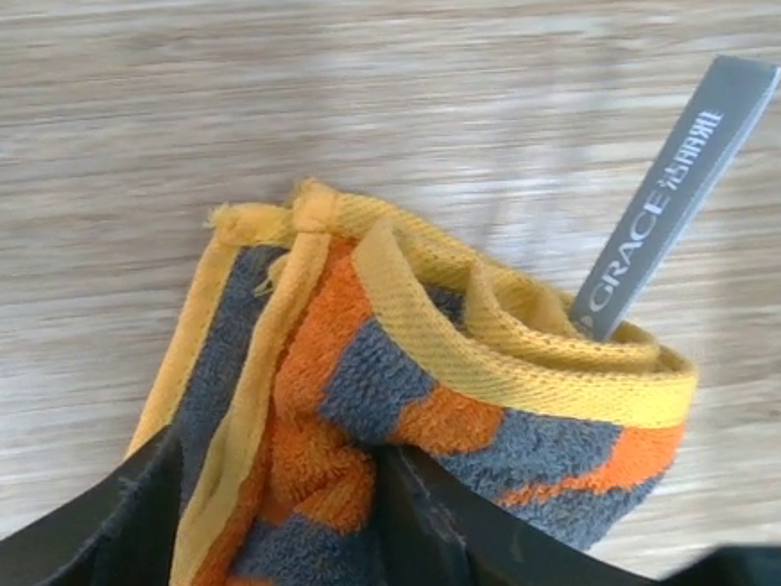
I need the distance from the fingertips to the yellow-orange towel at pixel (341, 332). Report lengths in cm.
3.4

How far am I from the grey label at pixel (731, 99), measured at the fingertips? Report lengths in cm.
10.5

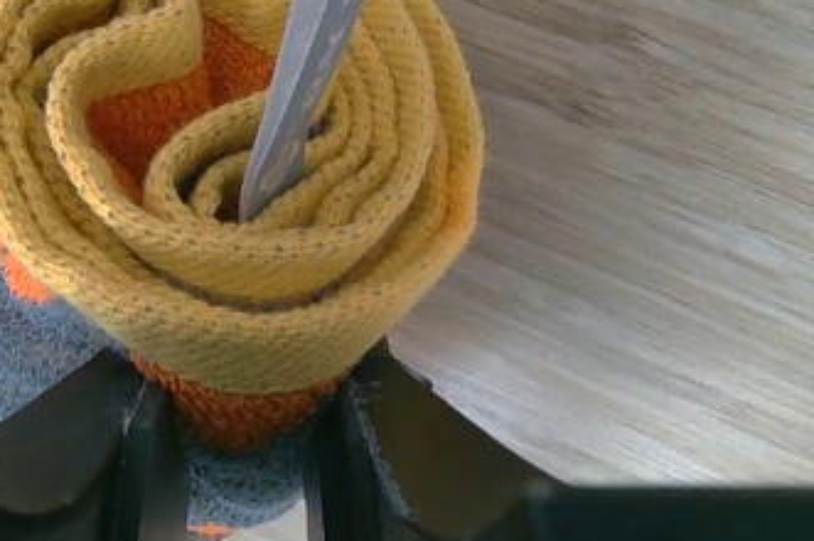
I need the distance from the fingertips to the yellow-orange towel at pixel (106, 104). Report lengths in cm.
4.7

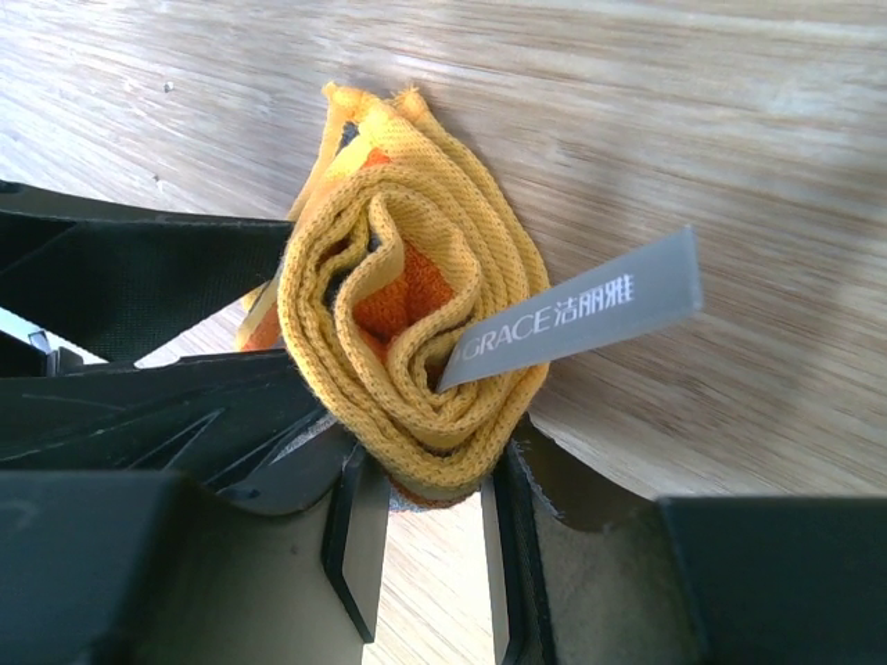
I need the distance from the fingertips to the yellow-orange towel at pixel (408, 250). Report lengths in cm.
4.8

